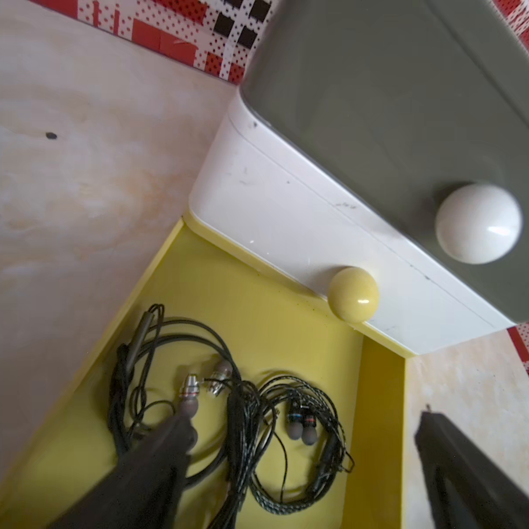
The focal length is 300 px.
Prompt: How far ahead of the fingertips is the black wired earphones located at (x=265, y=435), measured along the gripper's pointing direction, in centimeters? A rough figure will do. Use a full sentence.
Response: Measured along the approach axis, the fingertips are short of the black wired earphones located at (x=265, y=435) by 7 cm.

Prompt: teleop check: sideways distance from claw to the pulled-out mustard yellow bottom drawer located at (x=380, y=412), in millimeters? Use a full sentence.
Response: Lining my fingers up with the pulled-out mustard yellow bottom drawer located at (x=380, y=412) takes a sideways move of 59 mm right.

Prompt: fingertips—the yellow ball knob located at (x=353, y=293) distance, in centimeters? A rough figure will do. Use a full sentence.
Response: The separation between the fingertips and the yellow ball knob located at (x=353, y=293) measures 7 cm.

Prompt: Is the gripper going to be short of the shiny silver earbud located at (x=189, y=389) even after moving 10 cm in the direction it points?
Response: no

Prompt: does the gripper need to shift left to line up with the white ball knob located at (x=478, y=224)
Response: no

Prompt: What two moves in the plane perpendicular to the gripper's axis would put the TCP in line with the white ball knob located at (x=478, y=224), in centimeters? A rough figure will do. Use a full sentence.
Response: It's 6 cm right and 5 cm up in the gripper's frame.

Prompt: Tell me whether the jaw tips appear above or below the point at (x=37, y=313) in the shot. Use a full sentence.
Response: The jaw tips appear below the point at (x=37, y=313) in the shot.

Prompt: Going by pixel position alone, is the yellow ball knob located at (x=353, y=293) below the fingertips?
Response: No.

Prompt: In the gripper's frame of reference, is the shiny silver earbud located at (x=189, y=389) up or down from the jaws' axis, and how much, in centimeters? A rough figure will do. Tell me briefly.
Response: Shift 7 cm down.

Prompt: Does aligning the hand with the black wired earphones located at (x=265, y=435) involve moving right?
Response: no

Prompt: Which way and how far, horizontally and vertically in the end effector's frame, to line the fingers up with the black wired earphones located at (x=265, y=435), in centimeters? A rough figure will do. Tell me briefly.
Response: Shift 3 cm left and 10 cm down.

